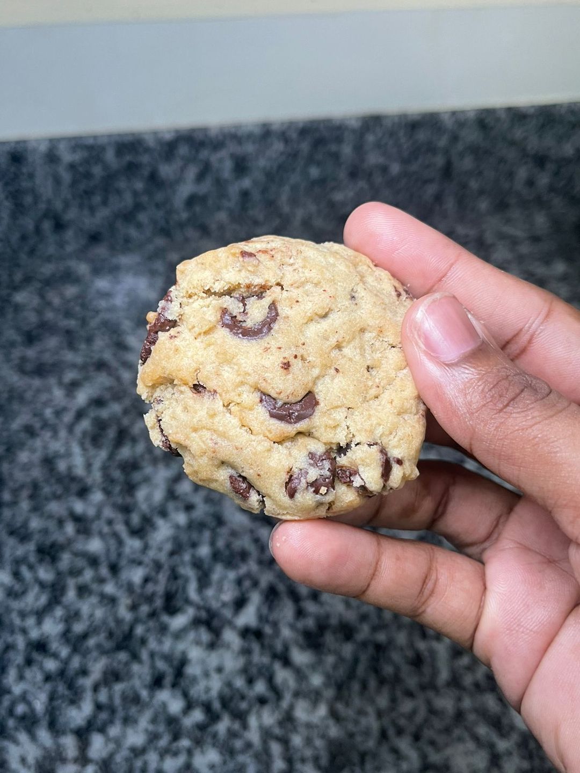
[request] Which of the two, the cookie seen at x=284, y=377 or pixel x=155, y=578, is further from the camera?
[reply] Pixel x=155, y=578 is more distant.
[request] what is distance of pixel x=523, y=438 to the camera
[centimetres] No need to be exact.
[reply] Somewhere near 22 cm.
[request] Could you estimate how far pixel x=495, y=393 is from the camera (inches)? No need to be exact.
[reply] Estimated at 9 in.
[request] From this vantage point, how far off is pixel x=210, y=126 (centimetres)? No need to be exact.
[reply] It's roughly 32 cm from the lens.
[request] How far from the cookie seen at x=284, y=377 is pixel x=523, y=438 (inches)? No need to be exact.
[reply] Just about 2 in.
